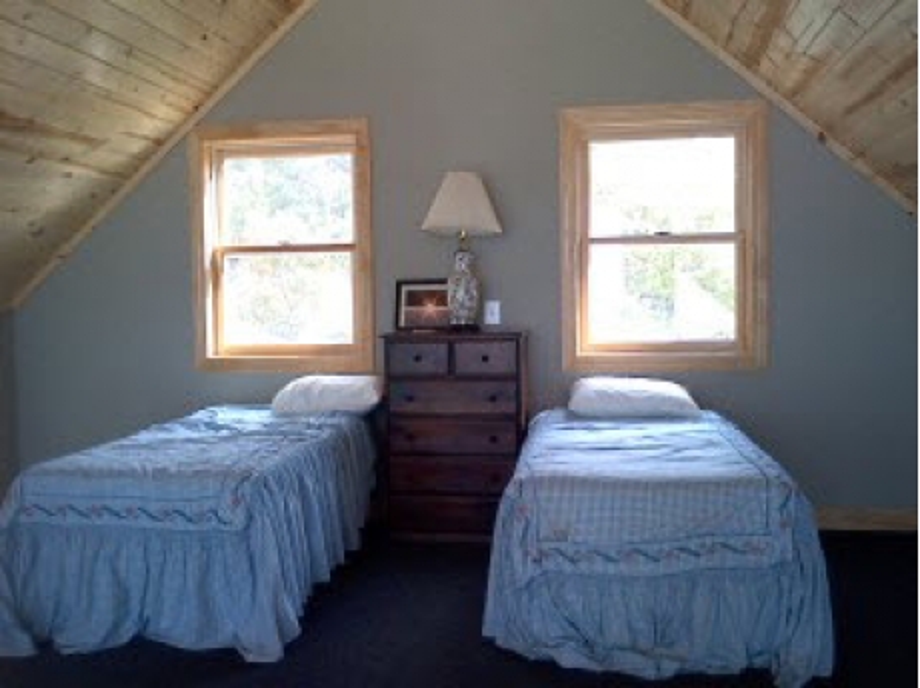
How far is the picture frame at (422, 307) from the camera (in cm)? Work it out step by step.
Endpoints: (396, 303), (448, 303)
Physical span: about 25.6 cm
Span in the image = 448 - 396 = 52 px
Focal length: about 830 px
Distance from the camera = focal length * physical span / span in the image = 830 * 25.6 / 52 = 408.6 cm
